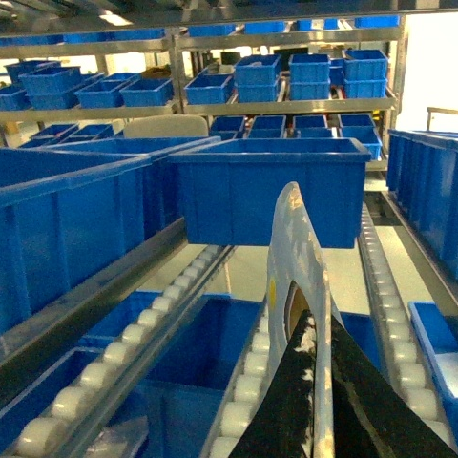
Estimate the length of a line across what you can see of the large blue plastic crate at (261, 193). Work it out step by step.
Physical size ≈ 32.4 cm
Edges: (180, 193), (363, 193)
Apparent size = 363 - 180 = 183 px
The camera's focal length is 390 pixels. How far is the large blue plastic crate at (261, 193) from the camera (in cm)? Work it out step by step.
Distance = focal length * physical size / apparent size = 390 * 32.4 / 183 = 69.0 cm
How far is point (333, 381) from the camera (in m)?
0.077
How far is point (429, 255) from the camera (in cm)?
59.8
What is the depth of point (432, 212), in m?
0.611
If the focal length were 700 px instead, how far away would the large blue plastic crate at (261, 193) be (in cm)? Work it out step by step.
Distance = focal length * physical size / apparent size = 700 * 32.4 / 183 = 123.9 cm
